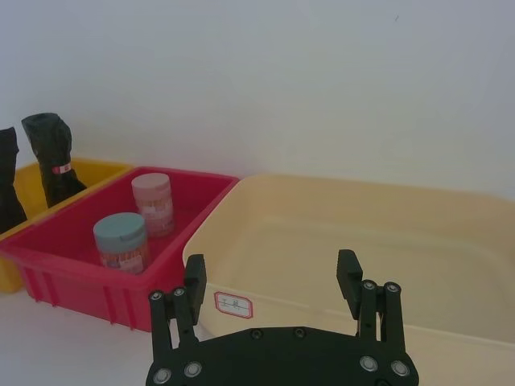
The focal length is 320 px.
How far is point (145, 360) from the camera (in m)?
0.281
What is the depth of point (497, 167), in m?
0.385
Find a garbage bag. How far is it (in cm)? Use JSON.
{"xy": [49, 134], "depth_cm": 41.4}
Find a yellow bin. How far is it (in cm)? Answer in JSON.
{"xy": [95, 173], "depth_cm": 52.4}
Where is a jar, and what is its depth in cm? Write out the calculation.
Pixel: (121, 233)
Edges: (97, 248), (146, 240)
Apparent size = √((146 - 97)² + (248 - 240)²) = 50 px
Actual size ≈ 4.6 cm
Distance from the camera = focal length × actual size / apparent size = 320 × 4.6 / 50 = 29.4 cm
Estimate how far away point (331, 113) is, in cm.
41.5
